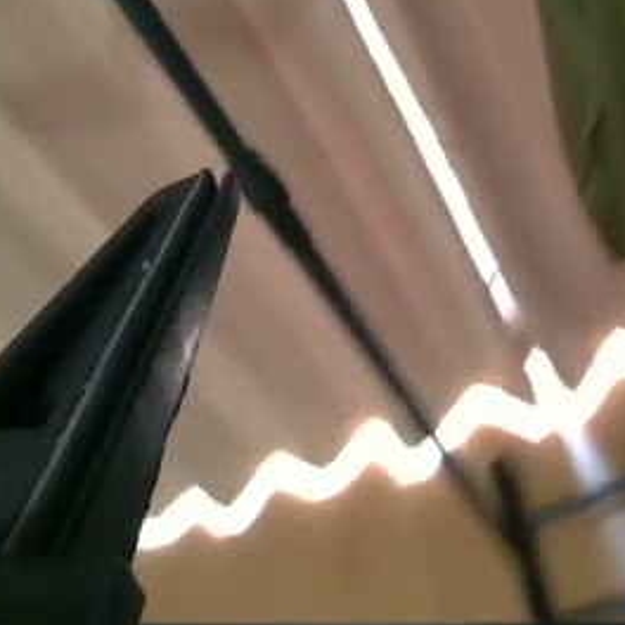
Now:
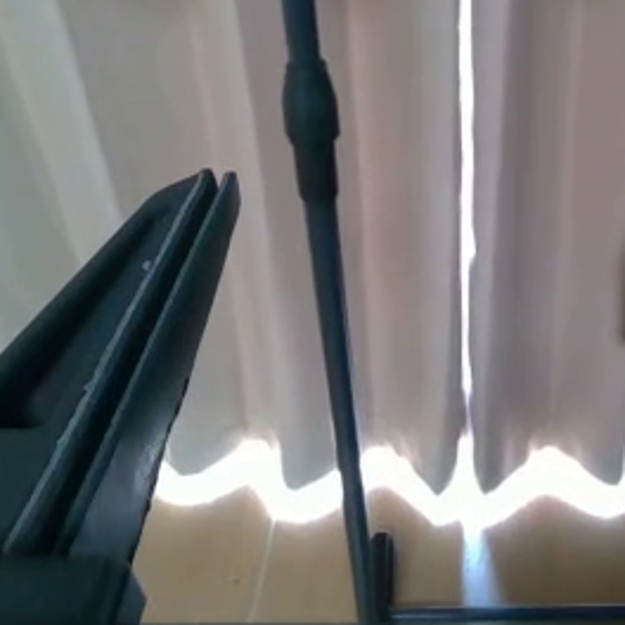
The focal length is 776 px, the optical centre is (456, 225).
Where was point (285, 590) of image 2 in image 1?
[433, 538]
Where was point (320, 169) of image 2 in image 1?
[288, 223]
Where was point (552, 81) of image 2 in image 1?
[468, 41]
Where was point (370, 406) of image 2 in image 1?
[439, 364]
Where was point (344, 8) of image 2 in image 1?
[265, 57]
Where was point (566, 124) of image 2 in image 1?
[497, 70]
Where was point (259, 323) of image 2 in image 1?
[318, 334]
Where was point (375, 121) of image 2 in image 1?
[335, 136]
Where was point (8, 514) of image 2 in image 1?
on the gripper
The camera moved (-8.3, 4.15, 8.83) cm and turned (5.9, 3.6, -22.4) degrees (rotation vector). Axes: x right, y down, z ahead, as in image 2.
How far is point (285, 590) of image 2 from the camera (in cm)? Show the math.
In image 1: (433, 538)
Lens distortion: small
Without the rotation = (433, 538) rotated by (-5.9, -3.6, 22.4) degrees = (243, 592)
Disparity in x = 243 - 285 = -42 px
Pixels from centre = 243 - 456 = -213 px
Depth = (focal length * move right - pixels from centre * move ahead) / disparity = (776 * (-8.3) - (-213) * 8.83) / (-42) = (-6440.8 - (-1880.79)) / (-42) = -4560.01 / (-42) = 108.6 cm
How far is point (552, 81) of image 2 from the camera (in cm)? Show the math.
In image 1: (468, 41)
Lens distortion: small
Without the rotation = (468, 41) rotated by (-5.9, -3.6, 22.4) degrees = (473, 131)
Disparity in x = 473 - 552 = -79 px
Pixels from centre = 473 - 456 = 17 px
Depth = (focal length * move right - pixels from centre * move ahead) / disparity = (776 * (-8.3) - 17 * 8.83) / (-79) = (-6440.8 - 150.11) / (-79) = -6590.91 / (-79) = 83.4 cm
